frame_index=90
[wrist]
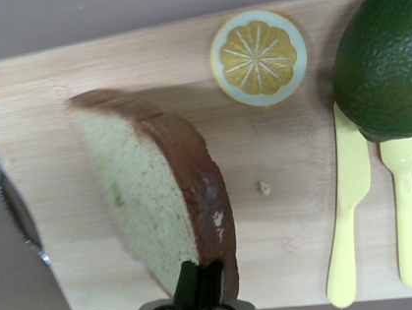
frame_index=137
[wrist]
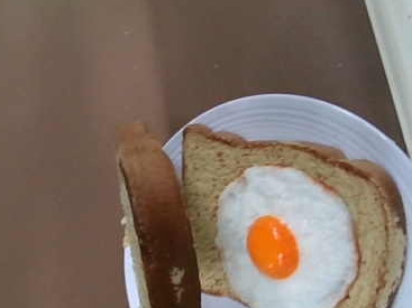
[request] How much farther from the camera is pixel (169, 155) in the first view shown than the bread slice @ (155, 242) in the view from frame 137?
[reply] 0.025 m.
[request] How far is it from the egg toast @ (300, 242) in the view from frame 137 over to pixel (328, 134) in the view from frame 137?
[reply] Approx. 0.065 m.
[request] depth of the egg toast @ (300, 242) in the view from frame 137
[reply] Approx. 0.236 m.
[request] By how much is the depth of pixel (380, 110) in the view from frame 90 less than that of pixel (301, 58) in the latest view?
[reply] 0.125 m.
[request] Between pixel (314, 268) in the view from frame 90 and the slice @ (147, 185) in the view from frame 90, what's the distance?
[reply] Approx. 0.180 m.
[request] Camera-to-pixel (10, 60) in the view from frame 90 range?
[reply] Approx. 0.258 m.
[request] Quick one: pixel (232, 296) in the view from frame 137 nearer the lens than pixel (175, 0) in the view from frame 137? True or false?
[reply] True.
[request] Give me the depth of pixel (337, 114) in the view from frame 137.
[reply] Approx. 0.250 m.
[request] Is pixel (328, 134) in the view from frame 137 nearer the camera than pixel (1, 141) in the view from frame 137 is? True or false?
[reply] True.
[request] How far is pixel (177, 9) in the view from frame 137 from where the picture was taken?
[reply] Approx. 0.369 m.
